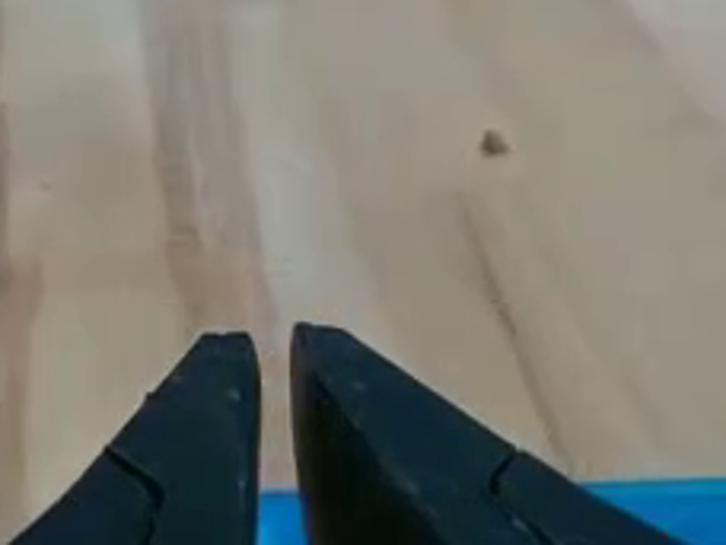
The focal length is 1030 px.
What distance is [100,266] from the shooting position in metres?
0.26

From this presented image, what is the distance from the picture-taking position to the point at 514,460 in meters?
0.08

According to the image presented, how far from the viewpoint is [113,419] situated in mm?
227

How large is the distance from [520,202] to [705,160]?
45mm

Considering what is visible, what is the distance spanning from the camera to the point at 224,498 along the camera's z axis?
0.228ft

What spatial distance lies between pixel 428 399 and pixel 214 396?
0.02m

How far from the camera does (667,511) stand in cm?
19.6

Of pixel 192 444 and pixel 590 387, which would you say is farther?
pixel 590 387

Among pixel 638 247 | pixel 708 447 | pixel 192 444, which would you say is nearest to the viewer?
pixel 192 444

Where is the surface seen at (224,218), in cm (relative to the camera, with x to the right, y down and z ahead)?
(-3.6, -1.4, 26.4)

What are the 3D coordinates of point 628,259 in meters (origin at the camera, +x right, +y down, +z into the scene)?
(0.058, -0.004, 0.247)

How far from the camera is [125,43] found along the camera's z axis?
1.041ft

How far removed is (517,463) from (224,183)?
0.666 ft

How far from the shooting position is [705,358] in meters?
0.23

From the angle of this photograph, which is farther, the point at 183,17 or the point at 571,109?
the point at 183,17

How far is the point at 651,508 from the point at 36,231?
16.0 cm

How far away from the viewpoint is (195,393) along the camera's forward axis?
3.45 inches

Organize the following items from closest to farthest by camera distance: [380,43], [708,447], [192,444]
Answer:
[192,444]
[708,447]
[380,43]

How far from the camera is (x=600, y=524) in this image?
70mm

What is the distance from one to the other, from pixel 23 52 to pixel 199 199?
97 mm

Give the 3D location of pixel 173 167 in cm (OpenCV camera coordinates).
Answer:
(-5.2, -2.9, 27.8)

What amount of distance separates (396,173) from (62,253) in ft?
0.29
